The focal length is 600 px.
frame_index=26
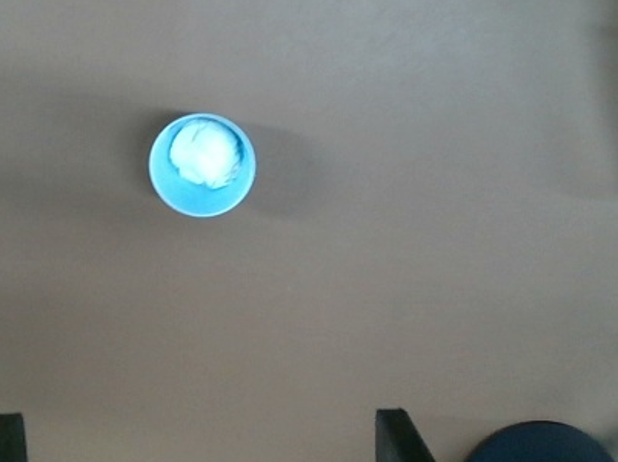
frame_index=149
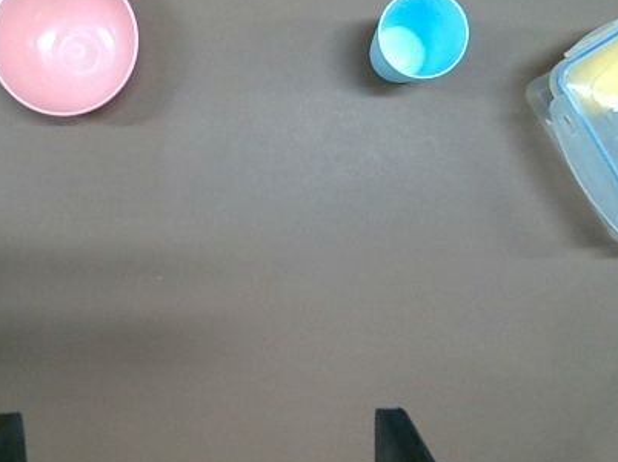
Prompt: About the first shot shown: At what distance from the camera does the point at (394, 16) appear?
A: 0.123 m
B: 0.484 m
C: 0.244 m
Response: B

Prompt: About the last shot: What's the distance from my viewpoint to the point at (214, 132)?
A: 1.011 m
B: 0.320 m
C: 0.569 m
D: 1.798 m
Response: C

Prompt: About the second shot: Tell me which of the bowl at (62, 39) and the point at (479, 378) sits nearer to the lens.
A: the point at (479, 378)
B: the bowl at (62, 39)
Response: B

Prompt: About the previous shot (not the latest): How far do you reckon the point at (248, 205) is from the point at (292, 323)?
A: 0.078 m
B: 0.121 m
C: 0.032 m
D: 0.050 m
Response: B

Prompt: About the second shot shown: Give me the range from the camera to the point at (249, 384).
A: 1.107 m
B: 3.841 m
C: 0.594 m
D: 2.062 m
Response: C

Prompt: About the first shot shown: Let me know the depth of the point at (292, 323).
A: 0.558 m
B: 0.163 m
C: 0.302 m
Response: A

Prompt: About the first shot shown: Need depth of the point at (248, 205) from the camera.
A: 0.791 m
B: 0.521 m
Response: B

